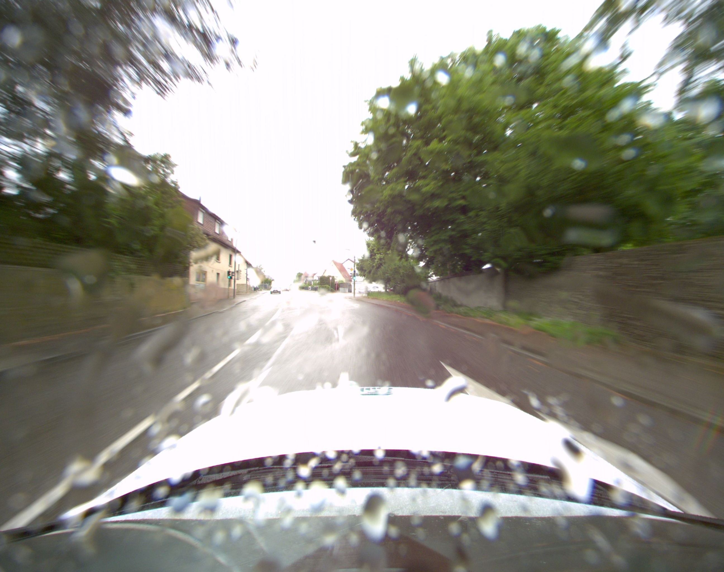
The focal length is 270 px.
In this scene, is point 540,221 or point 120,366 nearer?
point 120,366

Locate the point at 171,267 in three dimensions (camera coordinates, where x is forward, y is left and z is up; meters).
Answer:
(15.91, 11.47, 0.99)

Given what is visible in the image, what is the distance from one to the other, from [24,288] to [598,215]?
53.8 ft

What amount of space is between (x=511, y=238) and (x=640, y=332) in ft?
13.3

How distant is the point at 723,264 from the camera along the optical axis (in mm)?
4787

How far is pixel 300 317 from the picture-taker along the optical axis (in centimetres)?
1311

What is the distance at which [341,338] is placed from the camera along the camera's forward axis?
7874mm

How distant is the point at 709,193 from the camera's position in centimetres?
1425

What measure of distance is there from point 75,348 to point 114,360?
1715 mm

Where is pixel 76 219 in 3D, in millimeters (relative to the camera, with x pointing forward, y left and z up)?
(9906, 10607, 2346)

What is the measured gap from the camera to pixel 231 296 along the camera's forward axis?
1227 inches

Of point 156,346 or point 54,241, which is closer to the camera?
point 156,346

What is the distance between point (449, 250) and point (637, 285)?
33.6ft

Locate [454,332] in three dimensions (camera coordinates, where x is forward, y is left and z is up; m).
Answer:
(8.46, -2.73, -1.47)

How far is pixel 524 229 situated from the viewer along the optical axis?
27.8 ft

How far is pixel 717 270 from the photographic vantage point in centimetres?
487

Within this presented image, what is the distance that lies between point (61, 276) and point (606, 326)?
15.8 m

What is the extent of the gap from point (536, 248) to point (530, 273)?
93.4 inches

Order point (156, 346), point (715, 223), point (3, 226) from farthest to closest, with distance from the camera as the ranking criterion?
point (715, 223) > point (3, 226) > point (156, 346)

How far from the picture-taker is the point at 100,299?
10.1 meters

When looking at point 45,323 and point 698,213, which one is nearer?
point 45,323

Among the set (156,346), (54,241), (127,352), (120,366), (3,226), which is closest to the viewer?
(120,366)

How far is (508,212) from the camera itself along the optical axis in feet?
29.0
